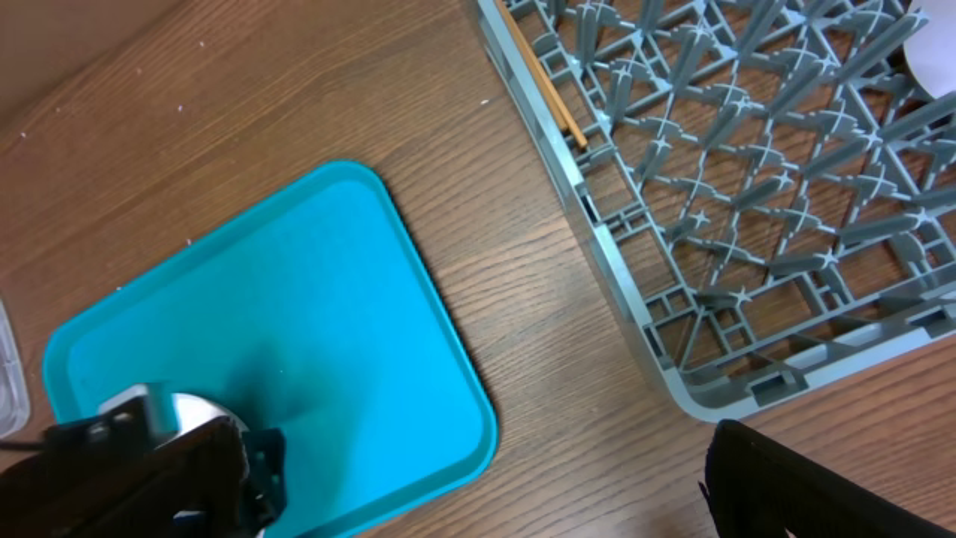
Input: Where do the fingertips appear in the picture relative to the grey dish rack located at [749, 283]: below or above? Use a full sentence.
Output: The fingertips appear below the grey dish rack located at [749, 283] in the picture.
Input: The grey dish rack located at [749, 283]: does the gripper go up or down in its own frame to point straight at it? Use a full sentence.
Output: In the gripper's own frame, pointing straight at the grey dish rack located at [749, 283] requires the gripper to move down.
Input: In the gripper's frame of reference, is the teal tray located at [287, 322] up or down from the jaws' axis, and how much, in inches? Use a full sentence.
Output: The up/down move of the end effector in its own frame that lines it up with the teal tray located at [287, 322] is 6.5 inches down.
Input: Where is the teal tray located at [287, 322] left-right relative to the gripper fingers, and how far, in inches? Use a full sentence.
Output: Compared with the fingertips, the teal tray located at [287, 322] sits off to the side by 7.0 inches left.
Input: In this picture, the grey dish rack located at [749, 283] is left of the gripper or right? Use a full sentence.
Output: Aligning the TCP with the grey dish rack located at [749, 283] requires a shift to the right.
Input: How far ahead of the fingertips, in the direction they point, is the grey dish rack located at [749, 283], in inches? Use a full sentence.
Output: The gripper's remaining advance to be level with the grey dish rack located at [749, 283] is 10.2 inches.
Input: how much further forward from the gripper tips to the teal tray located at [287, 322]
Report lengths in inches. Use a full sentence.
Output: The teal tray located at [287, 322] lies ahead of the gripper tips, along the gripper axis, by 12.5 inches.
